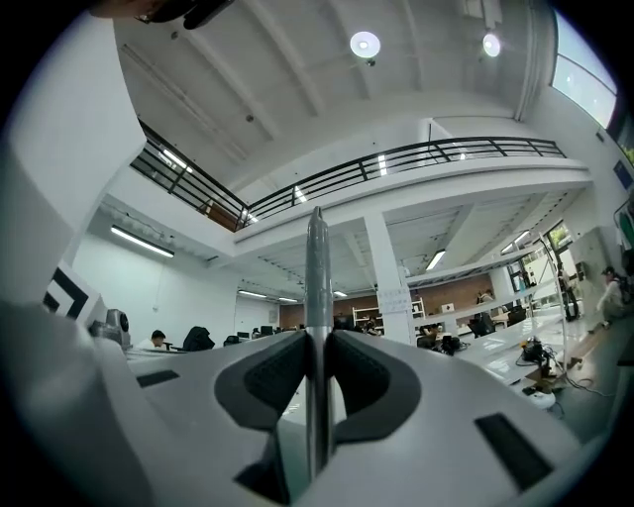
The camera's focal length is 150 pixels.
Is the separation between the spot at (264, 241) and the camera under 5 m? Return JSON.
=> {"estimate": true}
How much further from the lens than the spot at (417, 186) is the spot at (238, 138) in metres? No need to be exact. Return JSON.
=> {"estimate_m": 1.8}
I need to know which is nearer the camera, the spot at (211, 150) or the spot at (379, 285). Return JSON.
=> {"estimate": "spot at (379, 285)"}
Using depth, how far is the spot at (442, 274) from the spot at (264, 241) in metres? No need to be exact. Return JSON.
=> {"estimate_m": 2.3}
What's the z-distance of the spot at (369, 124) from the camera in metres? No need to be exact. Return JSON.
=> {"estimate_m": 2.6}
